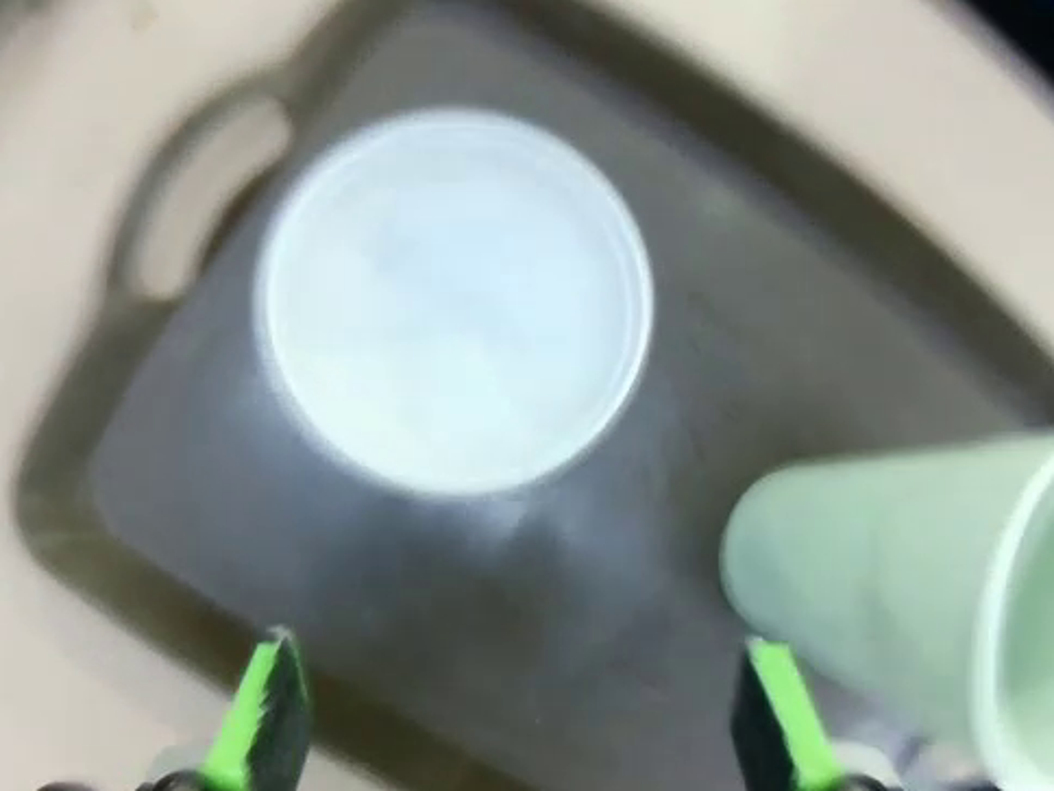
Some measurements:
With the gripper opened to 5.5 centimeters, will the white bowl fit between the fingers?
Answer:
No
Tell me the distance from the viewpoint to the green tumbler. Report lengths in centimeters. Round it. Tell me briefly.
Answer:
Estimated at 14 centimeters.
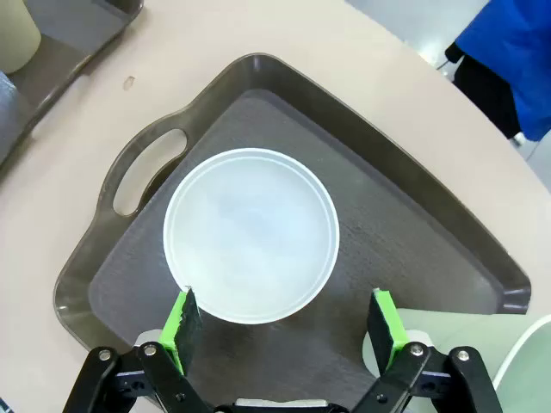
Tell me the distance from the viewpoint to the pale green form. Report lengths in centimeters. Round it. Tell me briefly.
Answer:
Estimated at 14 centimeters.
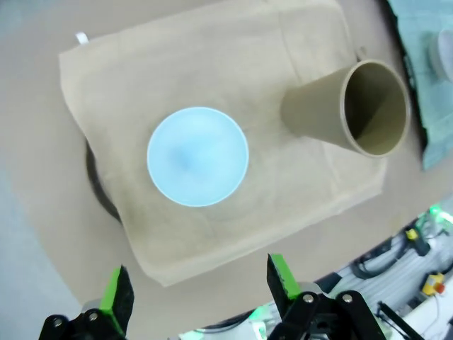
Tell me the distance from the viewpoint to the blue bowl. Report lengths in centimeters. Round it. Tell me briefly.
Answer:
Estimated at 31 centimeters.
